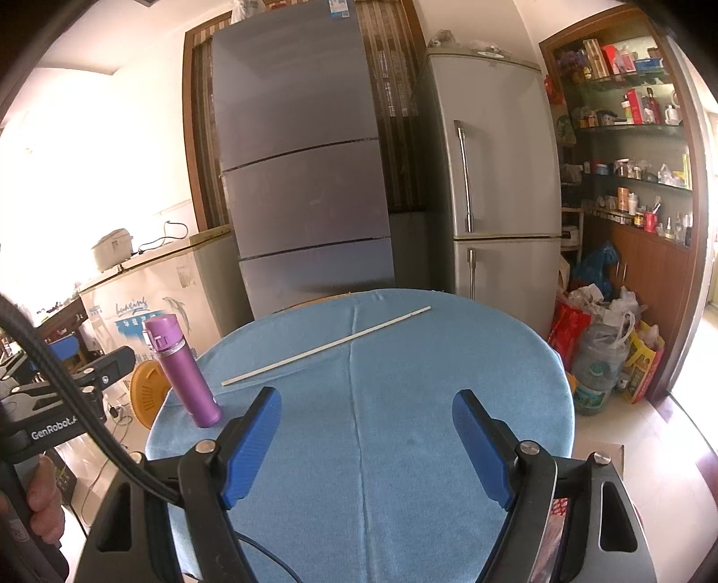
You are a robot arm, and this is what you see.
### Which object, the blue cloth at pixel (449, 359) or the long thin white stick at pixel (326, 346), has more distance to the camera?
The long thin white stick

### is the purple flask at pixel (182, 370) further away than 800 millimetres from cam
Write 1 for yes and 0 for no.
0

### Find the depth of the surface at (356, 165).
Approximately 811 millimetres

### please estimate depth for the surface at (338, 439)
Approximately 391 millimetres

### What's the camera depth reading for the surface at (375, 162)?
Approximately 808 millimetres

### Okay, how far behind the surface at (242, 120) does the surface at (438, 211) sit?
Approximately 441 millimetres

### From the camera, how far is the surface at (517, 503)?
Approximately 53 millimetres

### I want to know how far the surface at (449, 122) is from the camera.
Approximately 765 millimetres

